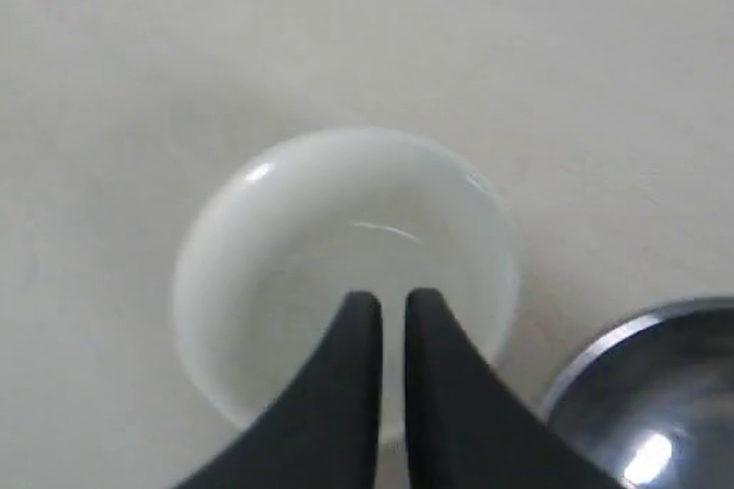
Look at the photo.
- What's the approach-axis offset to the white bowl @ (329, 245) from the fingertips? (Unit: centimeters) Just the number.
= 17.8
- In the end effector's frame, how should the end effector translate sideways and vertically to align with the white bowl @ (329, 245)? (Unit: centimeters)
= 2.7 left and 7.6 down
